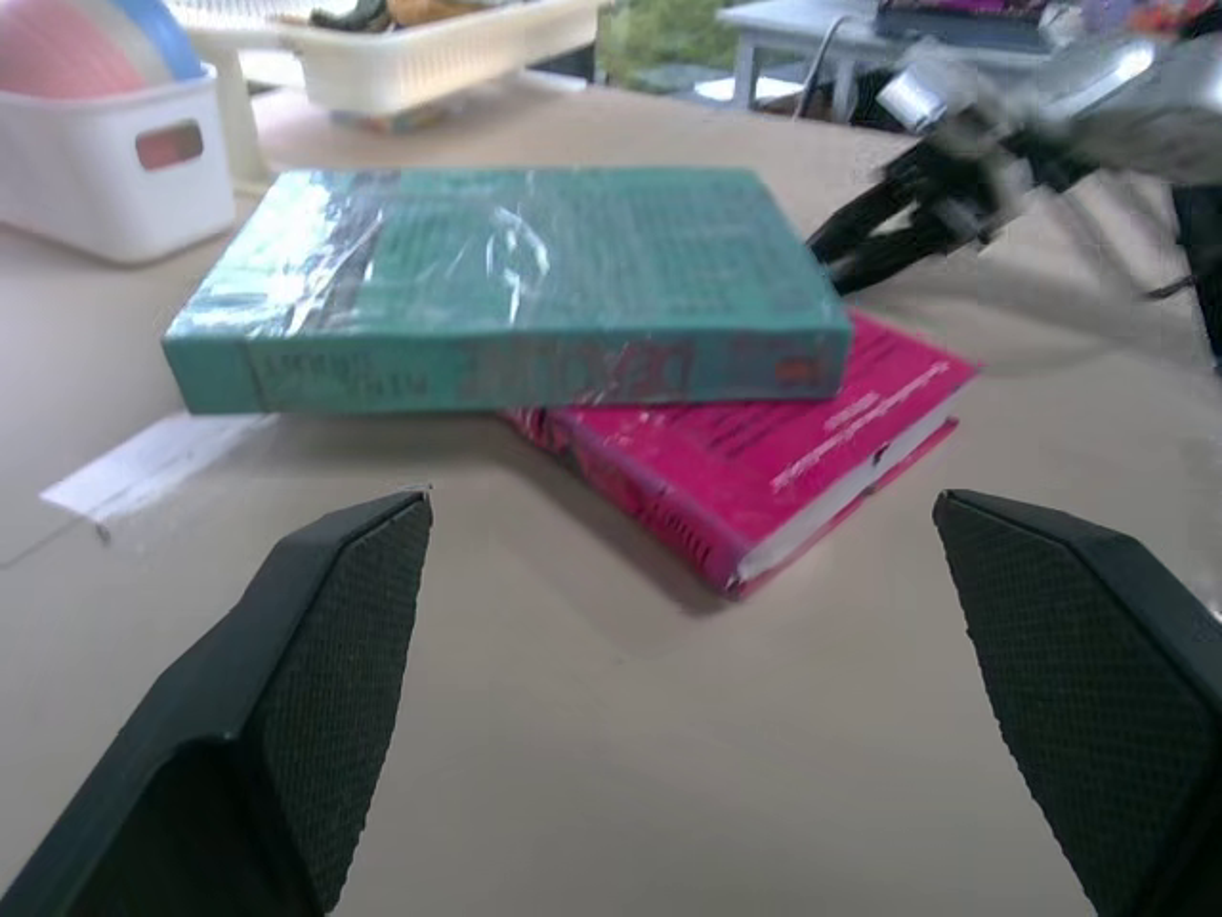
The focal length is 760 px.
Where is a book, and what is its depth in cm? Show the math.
Pixel: (451, 287)
Edge pixels: (193, 294), (828, 284)
Apparent size = √((828 − 193)² + (294 − 284)²) = 635 px
Actual size ≈ 23.7 cm
Distance from the camera = focal length × actual size ÷ apparent size = 760 × 23.7 ÷ 635 = 28.4 cm
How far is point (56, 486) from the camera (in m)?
0.26
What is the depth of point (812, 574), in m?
0.25
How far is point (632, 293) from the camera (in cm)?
28.1
